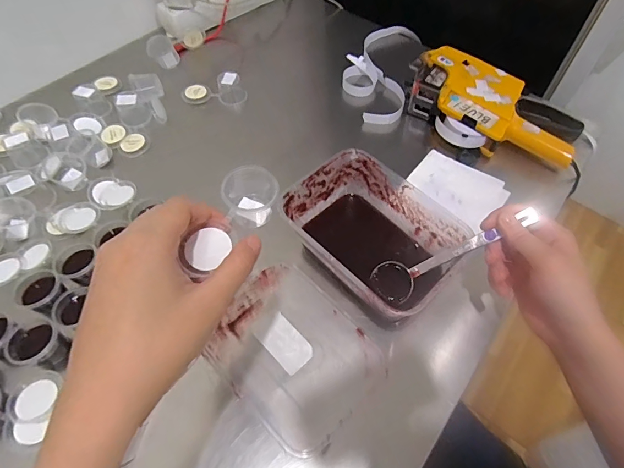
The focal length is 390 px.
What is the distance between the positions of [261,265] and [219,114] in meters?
0.256

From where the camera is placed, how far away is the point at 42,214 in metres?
0.460

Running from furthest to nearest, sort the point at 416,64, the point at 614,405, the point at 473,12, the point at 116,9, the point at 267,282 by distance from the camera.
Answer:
the point at 116,9 > the point at 473,12 > the point at 416,64 > the point at 267,282 > the point at 614,405

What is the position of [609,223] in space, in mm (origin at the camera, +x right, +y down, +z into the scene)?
(997, -33, 1195)

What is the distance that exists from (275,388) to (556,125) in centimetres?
49.5

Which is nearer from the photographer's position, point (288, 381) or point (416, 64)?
point (288, 381)

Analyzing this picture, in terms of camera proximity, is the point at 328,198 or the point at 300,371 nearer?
the point at 300,371

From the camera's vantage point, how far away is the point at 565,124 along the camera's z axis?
49.4cm

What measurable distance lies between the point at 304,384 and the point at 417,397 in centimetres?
10.3

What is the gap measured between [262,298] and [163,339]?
196 millimetres

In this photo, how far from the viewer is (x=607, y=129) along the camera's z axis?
118.2 centimetres

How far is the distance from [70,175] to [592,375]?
0.567 meters

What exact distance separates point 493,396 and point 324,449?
2.735 ft

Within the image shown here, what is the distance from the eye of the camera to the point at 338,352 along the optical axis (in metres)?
0.372

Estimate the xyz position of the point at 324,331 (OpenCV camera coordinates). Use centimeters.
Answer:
(1.4, 9.5, 38.2)

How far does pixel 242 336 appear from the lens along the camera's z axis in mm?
383

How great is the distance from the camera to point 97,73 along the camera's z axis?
0.583 m

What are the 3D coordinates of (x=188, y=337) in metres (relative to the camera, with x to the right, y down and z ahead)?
(-0.065, 0.055, 0.218)

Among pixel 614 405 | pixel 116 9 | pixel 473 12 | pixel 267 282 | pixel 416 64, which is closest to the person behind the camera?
pixel 614 405

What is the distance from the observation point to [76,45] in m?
0.716

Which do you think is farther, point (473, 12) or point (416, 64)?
point (473, 12)

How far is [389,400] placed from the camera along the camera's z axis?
34.8cm

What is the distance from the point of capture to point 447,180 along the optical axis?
467mm
